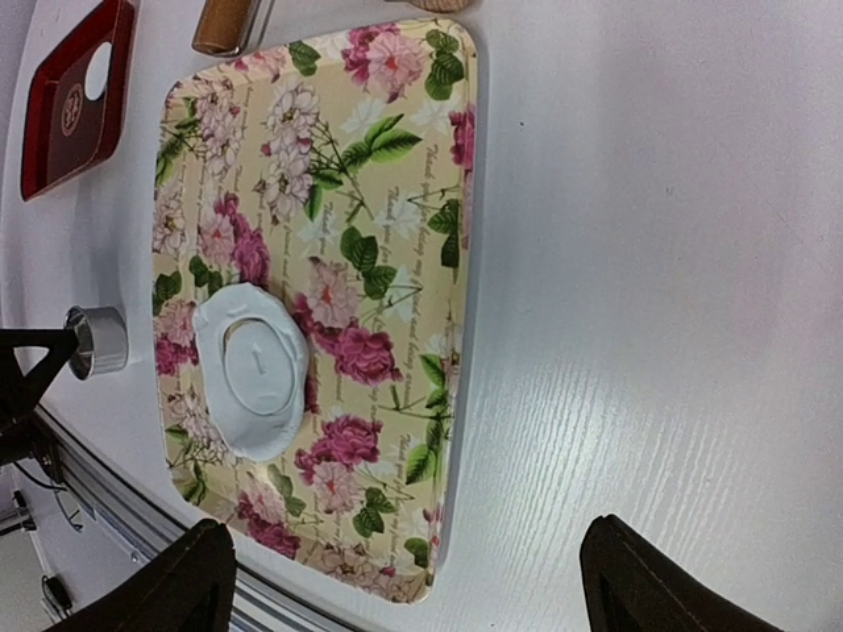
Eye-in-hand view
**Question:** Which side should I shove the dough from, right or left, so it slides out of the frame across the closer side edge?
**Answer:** Right

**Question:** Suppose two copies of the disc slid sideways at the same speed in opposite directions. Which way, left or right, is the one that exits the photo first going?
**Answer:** Left

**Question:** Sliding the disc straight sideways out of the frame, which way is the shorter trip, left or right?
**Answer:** Left

